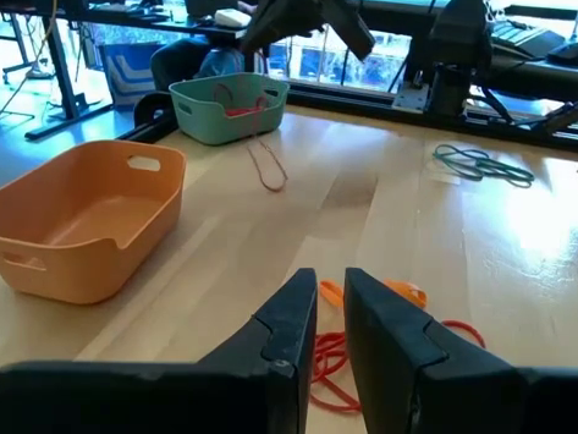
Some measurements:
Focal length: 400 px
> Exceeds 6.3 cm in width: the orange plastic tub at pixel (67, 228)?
yes
